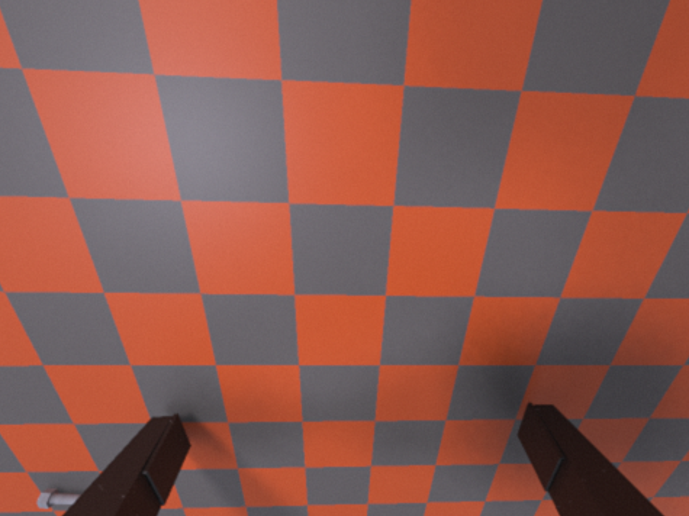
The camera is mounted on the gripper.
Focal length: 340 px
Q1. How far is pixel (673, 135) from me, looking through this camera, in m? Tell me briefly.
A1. About 0.065 metres.

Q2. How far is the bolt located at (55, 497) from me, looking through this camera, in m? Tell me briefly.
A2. About 0.104 metres.

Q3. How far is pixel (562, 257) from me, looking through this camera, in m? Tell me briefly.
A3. About 0.075 metres.

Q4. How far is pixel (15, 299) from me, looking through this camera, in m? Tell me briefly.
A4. About 0.079 metres.

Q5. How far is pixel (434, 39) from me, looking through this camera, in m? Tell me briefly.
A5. About 0.060 metres.

